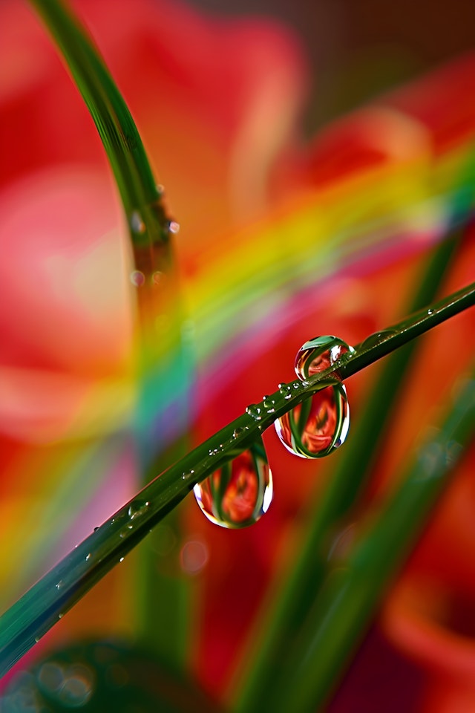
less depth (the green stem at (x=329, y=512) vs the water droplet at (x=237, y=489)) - The water droplet.
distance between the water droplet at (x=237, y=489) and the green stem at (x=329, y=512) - 3.2 cm.
